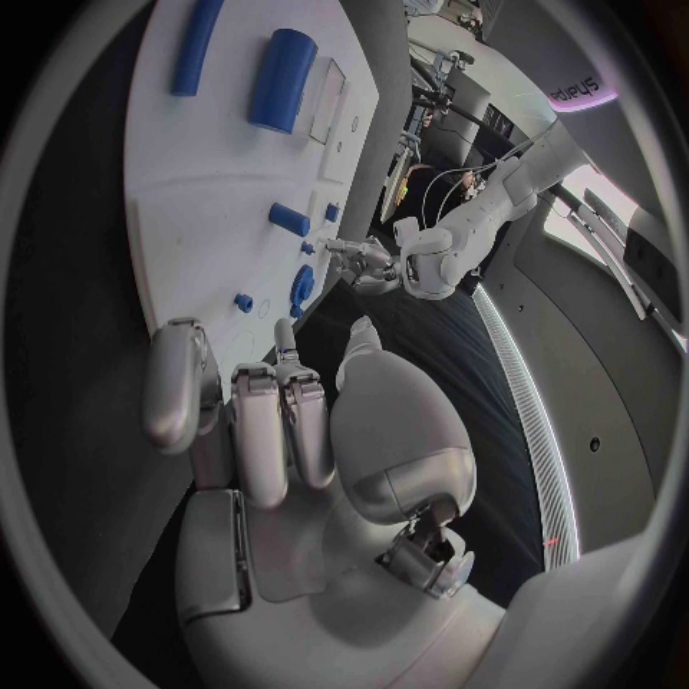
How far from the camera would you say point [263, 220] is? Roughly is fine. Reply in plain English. In this image, the depth of point [263, 220] is roughly 15 cm.
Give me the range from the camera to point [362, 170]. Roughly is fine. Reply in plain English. From where the picture was taken, point [362, 170] is about 38 cm away.
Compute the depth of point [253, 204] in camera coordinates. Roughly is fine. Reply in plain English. Point [253, 204] lies at roughly 13 cm from the camera.
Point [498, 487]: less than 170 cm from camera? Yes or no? yes
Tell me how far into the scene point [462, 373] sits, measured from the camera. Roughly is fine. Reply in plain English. The depth of point [462, 373] is 122 cm.
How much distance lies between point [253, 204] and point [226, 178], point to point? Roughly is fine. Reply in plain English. The distance of point [253, 204] from point [226, 178] is about 3 cm.
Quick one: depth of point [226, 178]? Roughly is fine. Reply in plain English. Point [226, 178] has a depth from the camera of 10 cm.
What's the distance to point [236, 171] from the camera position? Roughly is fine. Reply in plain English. The depth of point [236, 171] is 11 cm.
